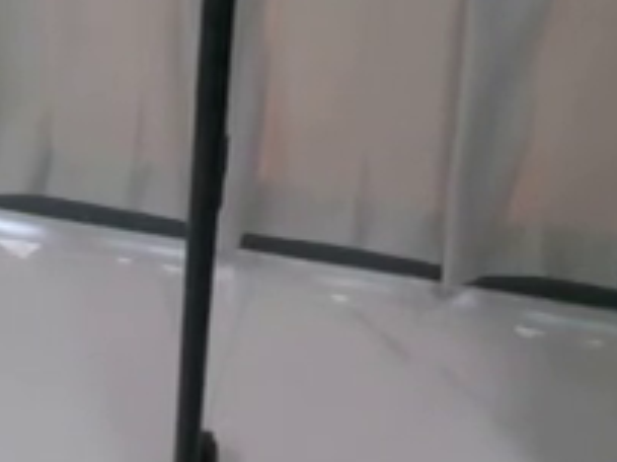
Camera distance of the spot at pixel <411, 344>?
1.48m
whether the spot at pixel <405, 223> is farther from the viewer than the spot at pixel <518, 402>
yes
Depth-wise, the spot at pixel <579, 341> or the spot at pixel <515, 433>: which comes first?
the spot at pixel <515, 433>
Let me know the depth of the spot at pixel <551, 186>.
1.57m
